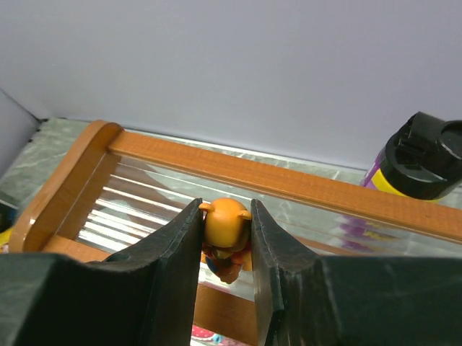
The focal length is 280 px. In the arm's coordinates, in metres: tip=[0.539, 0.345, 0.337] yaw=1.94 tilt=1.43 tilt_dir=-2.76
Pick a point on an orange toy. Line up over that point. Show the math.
Orange toy: pixel (227, 227)
Spot straight below the gripper: (226, 206)
Offset right in the image ~ 0.002 m
Offset up in the image ~ -0.016 m
Image right, in the arm's axes = (cos(yaw), sin(yaw)) = (cos(1.94), sin(1.94)) = (-0.361, 0.933)
Image up, in the arm's axes = (-sin(yaw), cos(yaw)) = (-0.933, -0.361)
Move = offset right * image right + offset up * image up = 0.002 * (-0.361, 0.933) + (-0.016) * (-0.933, -0.361) = (0.014, 0.008) m
New position = tip + move = (0.539, 0.345) + (0.014, 0.008) = (0.553, 0.353) m
Distance to move = sqrt(0.014**2 + 0.008**2) = 0.016 m
Lined up before the move (within 0.02 m)? 0.016 < 0.02, so yes
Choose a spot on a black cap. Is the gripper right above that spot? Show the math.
Black cap: pixel (426, 154)
Spot straight below the gripper: (226, 206)
Offset right in the image ~ 0.147 m
Offset up in the image ~ 0.063 m
Image right, in the arm's axes = (cos(yaw), sin(yaw)) = (cos(1.94), sin(1.94)) = (-0.361, 0.933)
Image up, in the arm's axes = (-sin(yaw), cos(yaw)) = (-0.933, -0.361)
Move = offset right * image right + offset up * image up = 0.147 * (-0.361, 0.933) + 0.063 * (-0.933, -0.361) = (-0.112, 0.114) m
New position = tip + move = (0.539, 0.345) + (-0.112, 0.114) = (0.427, 0.459) m
Distance to move = sqrt((-0.112)**2 + 0.114**2) = 0.160 m
Lined up (within 0.02 m)? 0.160 >= 0.02, so no
